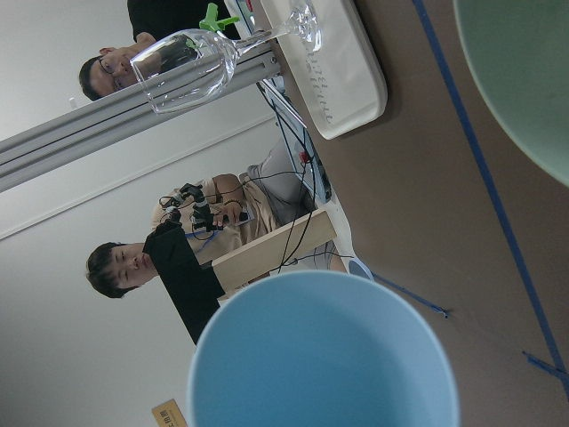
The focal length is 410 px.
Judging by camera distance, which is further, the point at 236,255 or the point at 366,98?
the point at 236,255

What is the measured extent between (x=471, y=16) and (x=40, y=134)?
0.592m

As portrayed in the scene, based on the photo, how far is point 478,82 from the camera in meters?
0.174

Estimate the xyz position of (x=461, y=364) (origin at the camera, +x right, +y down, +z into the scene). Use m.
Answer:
(0.215, 0.180, 0.502)

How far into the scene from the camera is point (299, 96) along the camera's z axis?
0.621m

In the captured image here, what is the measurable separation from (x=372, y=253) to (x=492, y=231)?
0.330 meters

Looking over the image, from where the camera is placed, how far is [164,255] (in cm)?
122.1

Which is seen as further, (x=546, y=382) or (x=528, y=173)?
(x=546, y=382)

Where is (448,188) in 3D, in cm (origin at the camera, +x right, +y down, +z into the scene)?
(13.7, -2.3, 34.6)

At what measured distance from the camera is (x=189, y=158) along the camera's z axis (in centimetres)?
246.1

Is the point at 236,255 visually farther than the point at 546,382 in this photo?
Yes

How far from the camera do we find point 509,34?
0.165 meters

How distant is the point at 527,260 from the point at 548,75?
16.8 centimetres

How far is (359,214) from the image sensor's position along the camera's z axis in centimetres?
61.3

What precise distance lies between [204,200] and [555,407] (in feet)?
3.579

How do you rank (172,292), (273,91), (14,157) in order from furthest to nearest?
(172,292) → (273,91) → (14,157)

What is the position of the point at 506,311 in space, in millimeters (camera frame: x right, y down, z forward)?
(188, 81, 350)

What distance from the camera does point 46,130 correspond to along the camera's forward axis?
58.4 cm

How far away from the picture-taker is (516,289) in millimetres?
320

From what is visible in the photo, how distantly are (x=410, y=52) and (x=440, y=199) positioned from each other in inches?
5.16

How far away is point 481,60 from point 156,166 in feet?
7.919

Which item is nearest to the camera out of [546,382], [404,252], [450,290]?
[546,382]

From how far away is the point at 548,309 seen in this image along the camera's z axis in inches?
11.56
